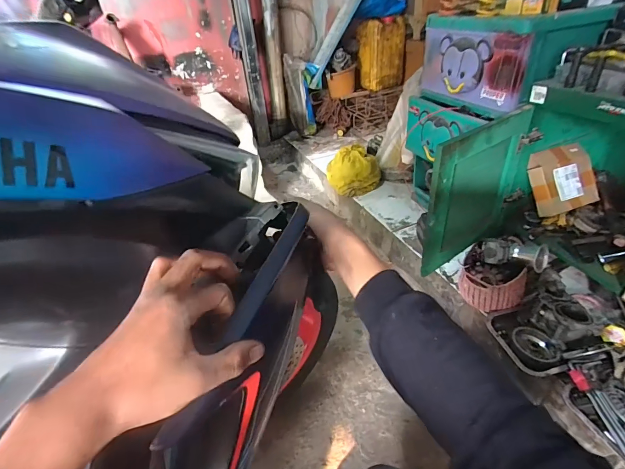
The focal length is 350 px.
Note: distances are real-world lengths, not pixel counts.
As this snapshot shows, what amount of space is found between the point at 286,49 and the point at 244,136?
35.08 inches

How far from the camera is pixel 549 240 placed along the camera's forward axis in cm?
105.6

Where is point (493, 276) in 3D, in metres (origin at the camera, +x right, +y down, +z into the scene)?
(0.468, 0.109, 0.901)

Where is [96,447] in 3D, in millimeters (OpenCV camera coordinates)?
(-126, 125, 204)

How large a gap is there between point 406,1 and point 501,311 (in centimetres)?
176.9

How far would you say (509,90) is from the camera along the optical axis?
2.977 feet

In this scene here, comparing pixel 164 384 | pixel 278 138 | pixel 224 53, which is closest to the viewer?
pixel 164 384

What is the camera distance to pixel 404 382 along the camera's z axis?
0.345 metres

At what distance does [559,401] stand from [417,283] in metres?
0.516

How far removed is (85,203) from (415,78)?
1283 millimetres

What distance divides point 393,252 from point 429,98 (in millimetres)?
554

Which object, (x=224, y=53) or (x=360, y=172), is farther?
(x=224, y=53)

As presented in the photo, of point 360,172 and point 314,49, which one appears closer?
point 360,172

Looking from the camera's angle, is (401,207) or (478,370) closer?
(478,370)

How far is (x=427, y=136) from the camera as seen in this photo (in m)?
1.154

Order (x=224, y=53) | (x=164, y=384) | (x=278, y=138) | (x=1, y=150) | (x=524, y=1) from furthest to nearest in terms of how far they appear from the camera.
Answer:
(x=278, y=138), (x=224, y=53), (x=524, y=1), (x=164, y=384), (x=1, y=150)

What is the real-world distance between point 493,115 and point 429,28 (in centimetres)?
35.6

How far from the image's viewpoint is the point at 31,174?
6.86 inches

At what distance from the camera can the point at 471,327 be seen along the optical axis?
1.001 m

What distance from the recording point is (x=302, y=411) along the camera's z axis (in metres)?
0.932

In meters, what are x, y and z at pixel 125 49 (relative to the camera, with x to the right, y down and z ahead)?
(-0.892, -0.881, 1.657)

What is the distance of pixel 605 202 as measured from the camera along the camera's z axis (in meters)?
1.027

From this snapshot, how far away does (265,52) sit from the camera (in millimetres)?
1932
